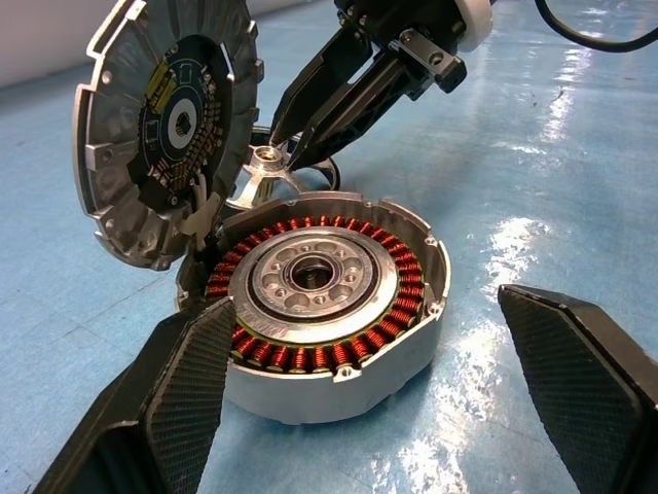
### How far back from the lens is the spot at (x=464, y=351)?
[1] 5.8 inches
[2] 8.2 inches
1

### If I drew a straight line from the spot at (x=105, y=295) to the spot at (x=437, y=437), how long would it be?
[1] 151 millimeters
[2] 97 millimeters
1

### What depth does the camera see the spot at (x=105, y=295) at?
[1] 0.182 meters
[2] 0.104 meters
1

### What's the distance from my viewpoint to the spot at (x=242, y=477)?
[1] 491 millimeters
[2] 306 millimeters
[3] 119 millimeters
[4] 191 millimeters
3

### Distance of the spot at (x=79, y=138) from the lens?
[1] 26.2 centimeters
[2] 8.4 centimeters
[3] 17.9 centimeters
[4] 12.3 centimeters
2

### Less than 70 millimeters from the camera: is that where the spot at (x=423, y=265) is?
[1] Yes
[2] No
2

